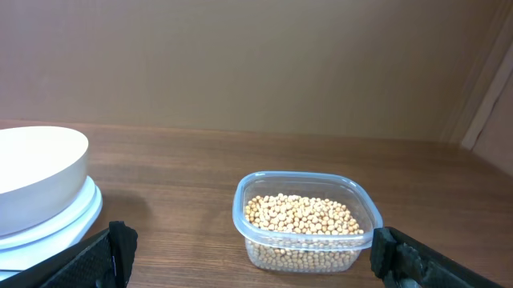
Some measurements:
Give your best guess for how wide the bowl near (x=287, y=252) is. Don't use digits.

Sixteen centimetres

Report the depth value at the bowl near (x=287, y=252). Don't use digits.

Twenty-six centimetres

